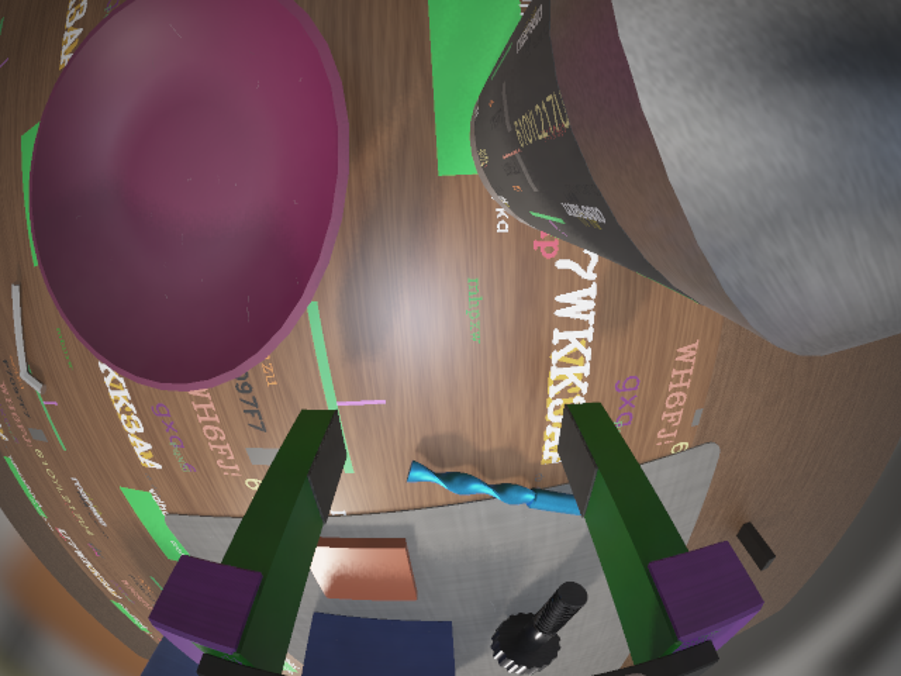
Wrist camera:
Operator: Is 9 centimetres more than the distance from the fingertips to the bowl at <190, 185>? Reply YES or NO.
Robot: NO
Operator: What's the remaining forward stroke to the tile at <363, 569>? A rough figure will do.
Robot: 1 centimetre
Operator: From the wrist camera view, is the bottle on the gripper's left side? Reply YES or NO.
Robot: NO
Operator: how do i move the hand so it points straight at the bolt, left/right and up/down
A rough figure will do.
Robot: 5 centimetres right, 17 centimetres down
